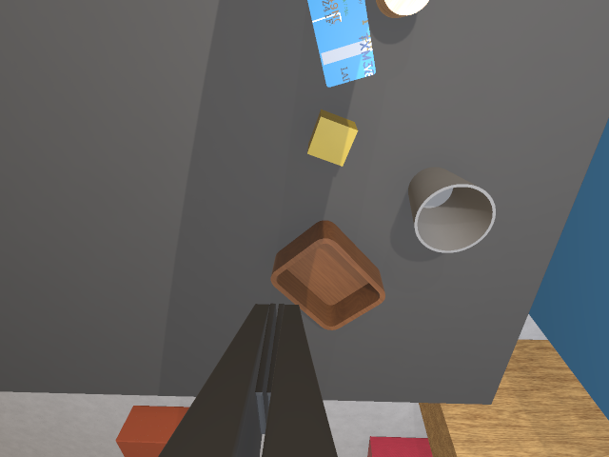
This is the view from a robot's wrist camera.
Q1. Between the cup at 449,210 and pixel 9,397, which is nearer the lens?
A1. the cup at 449,210

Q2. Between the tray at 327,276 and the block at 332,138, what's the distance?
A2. roughly 21.7 cm

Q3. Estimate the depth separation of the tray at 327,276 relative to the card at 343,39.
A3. roughly 14.9 cm

